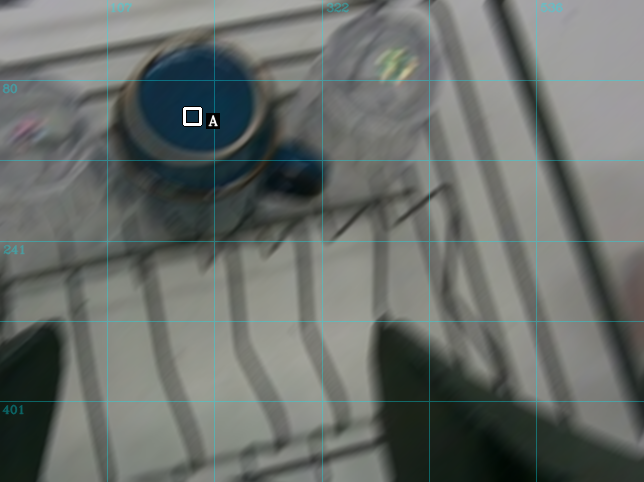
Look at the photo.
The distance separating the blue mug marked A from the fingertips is 13 centimetres.
